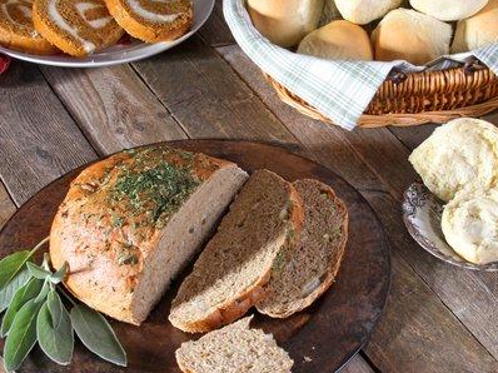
The straight-line distance between the loaf of herb bread at (x=138, y=224) and the decorative ceramic plate at (x=436, y=242) is 25.7 centimeters.
The distance between the lens and the wicker basket at (x=423, y=97) is 127.4 centimeters.
The camera is separated from the bread slice at (x=239, y=255) by 113.5 centimeters.
Depth-wise, of the surface at (x=144, y=51) and the decorative ceramic plate at (x=436, y=242), the nearer is the decorative ceramic plate at (x=436, y=242).
Measured from the camera, the loaf of herb bread at (x=138, y=224) is 109.9 centimeters away.
